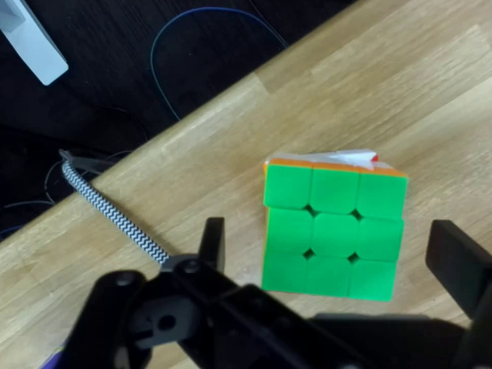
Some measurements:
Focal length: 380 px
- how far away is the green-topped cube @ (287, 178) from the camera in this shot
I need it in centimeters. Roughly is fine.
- 15 cm.
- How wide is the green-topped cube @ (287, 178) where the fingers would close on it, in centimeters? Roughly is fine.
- 2 cm.
